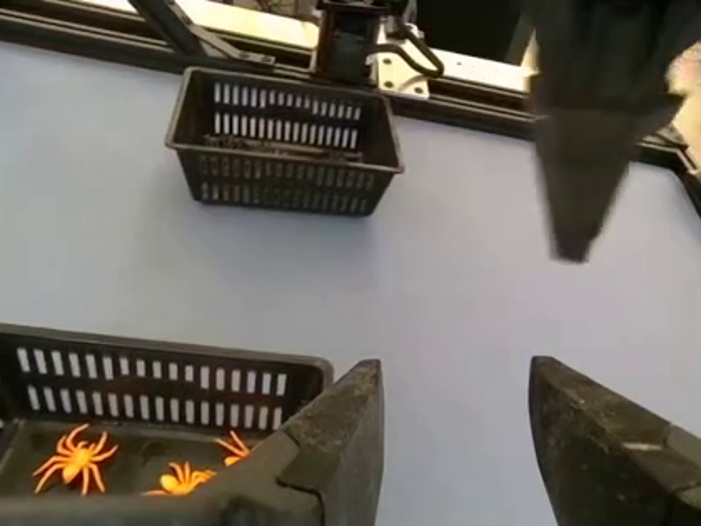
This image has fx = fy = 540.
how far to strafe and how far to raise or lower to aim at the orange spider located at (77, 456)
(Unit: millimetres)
154 mm left and 95 mm down in the end effector's frame.
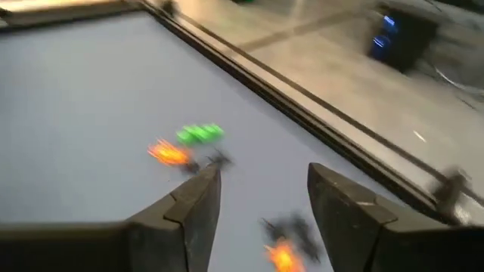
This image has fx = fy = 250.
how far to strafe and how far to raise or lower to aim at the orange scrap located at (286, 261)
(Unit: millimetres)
32 mm right and 138 mm down in the end effector's frame.
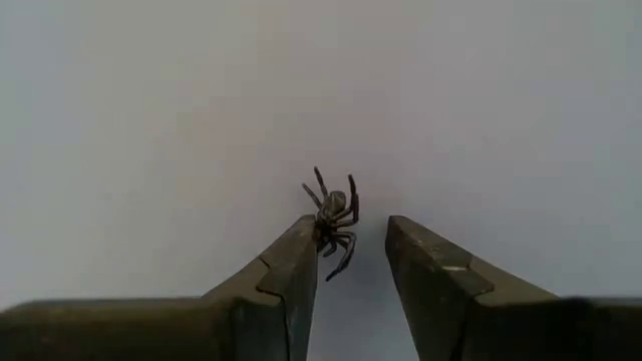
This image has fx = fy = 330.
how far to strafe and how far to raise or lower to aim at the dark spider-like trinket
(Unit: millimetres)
6 mm left and 13 mm up in the end effector's frame.
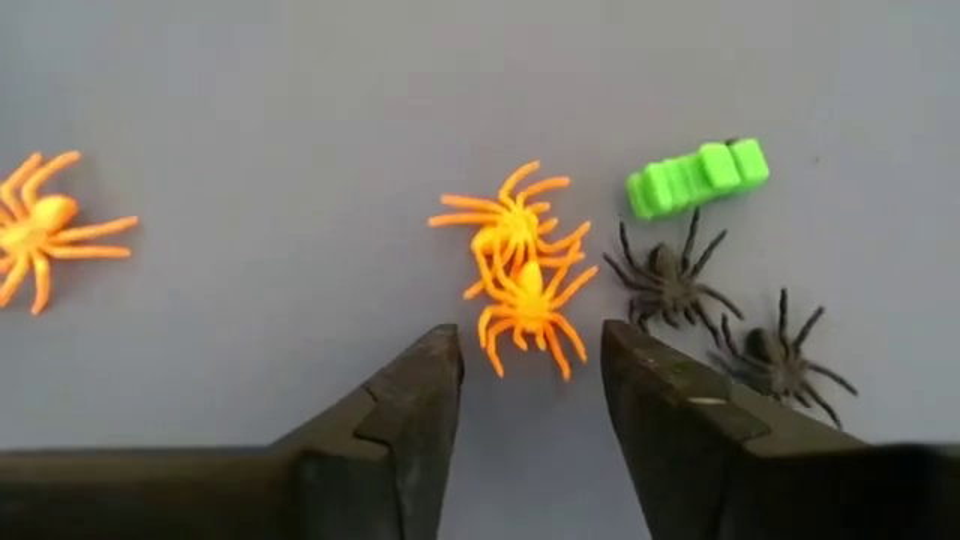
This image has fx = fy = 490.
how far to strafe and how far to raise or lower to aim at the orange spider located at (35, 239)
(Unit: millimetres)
101 mm left and 27 mm up in the end effector's frame.
